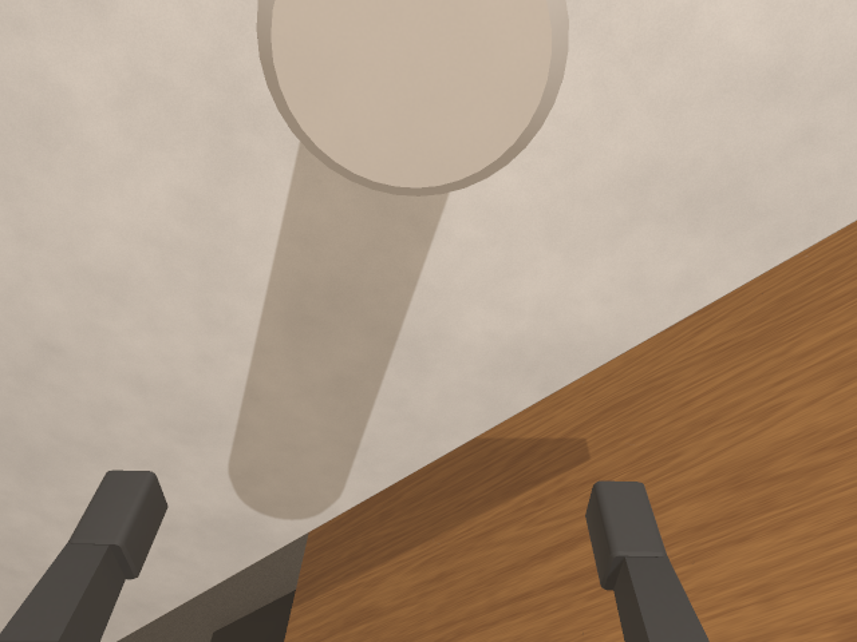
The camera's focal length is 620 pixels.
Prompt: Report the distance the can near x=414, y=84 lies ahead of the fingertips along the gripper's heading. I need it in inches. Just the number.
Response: 2.5

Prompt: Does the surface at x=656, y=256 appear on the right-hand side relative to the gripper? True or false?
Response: true

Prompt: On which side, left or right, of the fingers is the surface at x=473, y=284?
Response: right

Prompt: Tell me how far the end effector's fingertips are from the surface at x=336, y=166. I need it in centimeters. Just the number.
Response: 7.6

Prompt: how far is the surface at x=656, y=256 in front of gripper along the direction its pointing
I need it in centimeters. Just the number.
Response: 18.2

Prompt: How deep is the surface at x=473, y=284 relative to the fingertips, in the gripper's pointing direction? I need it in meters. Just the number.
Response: 0.184

